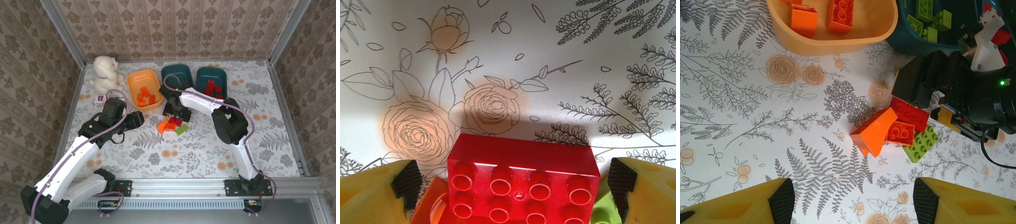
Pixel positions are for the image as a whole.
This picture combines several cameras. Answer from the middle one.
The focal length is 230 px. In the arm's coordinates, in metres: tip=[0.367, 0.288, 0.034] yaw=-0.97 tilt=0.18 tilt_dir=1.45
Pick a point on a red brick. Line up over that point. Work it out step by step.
Red brick: pixel (522, 186)
Where the gripper would land: (515, 167)
Gap right in the picture ≈ 0.003 m
Gap up in the picture ≈ -0.009 m
Picture right, in the arm's axes = (cos(yaw), sin(yaw)) = (cos(-0.97), sin(-0.97)) = (0.565, -0.825)
Picture up, in the arm's axes = (-sin(yaw), cos(yaw)) = (0.825, 0.565)
Move = gap right · picture right + gap up · picture up = 0.003 · (0.565, -0.825) + (-0.009) · (0.825, 0.565) = (-0.006, -0.008) m
New position = tip + move = (0.367, 0.288) + (-0.006, -0.008) = (0.361, 0.280) m
Distance to move = √((-0.006)² + (-0.008)²) = 0.010 m
Lined up before moving (within 0.02 m)? 0.010 < 0.02, so yes
